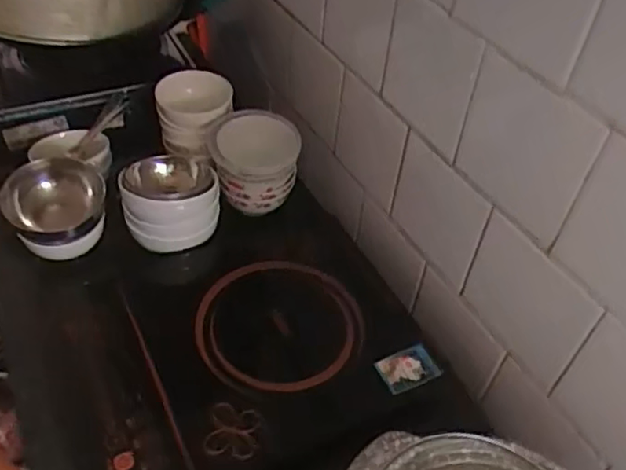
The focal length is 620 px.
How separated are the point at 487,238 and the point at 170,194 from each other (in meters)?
0.378

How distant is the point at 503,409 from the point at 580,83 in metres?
0.384

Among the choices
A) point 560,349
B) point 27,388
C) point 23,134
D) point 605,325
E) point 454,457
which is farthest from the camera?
point 23,134

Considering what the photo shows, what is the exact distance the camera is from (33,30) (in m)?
0.807

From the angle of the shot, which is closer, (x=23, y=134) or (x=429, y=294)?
(x=429, y=294)

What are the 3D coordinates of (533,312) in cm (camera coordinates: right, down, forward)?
(23.6, 8.3, 67.2)

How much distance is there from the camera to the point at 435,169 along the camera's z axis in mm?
802

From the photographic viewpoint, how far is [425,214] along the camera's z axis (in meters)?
0.865

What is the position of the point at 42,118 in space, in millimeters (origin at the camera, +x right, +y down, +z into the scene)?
(-411, -177, 920)

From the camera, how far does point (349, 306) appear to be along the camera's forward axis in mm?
741

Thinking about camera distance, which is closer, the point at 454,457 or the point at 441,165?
the point at 454,457

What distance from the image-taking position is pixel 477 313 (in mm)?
747

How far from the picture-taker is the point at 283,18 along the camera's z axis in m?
1.032

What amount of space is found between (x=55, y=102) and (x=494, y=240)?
2.197ft

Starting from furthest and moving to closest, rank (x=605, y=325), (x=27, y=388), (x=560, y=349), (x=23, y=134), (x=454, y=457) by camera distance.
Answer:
(x=23, y=134)
(x=27, y=388)
(x=560, y=349)
(x=605, y=325)
(x=454, y=457)

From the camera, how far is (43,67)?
0.959 meters

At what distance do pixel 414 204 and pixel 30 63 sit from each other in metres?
0.635

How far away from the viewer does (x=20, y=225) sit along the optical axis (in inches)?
29.84

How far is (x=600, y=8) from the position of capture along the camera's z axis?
48.8 centimetres

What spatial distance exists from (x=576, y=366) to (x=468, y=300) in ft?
0.513

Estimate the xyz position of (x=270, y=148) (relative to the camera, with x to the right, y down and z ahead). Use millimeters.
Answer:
(-59, -120, 852)

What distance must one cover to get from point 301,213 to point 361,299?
0.486 feet
